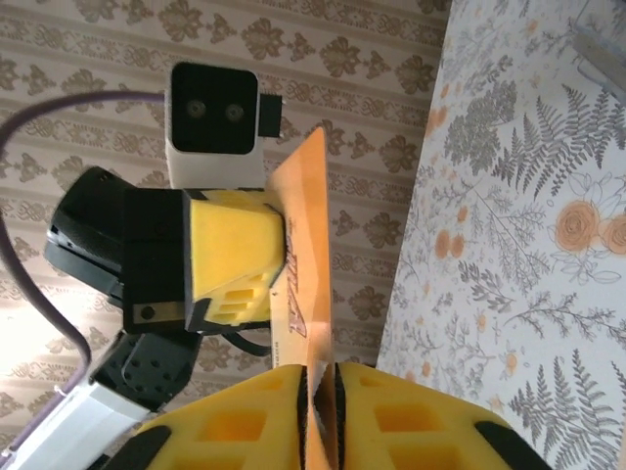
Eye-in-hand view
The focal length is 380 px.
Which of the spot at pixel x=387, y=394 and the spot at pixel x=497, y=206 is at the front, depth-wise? The spot at pixel x=387, y=394
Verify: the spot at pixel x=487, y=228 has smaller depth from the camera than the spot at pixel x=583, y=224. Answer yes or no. No
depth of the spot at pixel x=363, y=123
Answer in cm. 67.8 centimetres
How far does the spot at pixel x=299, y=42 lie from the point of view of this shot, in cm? 64.7 centimetres
